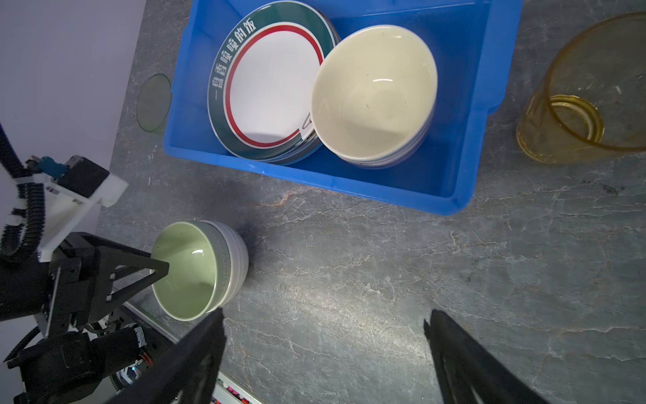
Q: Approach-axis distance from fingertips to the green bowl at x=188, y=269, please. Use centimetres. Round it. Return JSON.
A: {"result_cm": 20}
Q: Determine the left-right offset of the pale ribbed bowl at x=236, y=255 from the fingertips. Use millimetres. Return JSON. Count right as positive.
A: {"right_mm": -116}
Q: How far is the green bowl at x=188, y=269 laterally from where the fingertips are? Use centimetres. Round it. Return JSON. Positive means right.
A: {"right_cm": -20}
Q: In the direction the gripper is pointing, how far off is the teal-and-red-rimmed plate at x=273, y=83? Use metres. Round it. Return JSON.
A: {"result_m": 0.29}
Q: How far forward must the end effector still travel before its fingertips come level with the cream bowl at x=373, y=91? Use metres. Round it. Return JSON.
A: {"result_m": 0.18}
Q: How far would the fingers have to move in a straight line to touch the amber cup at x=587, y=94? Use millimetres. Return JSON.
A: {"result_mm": 299}
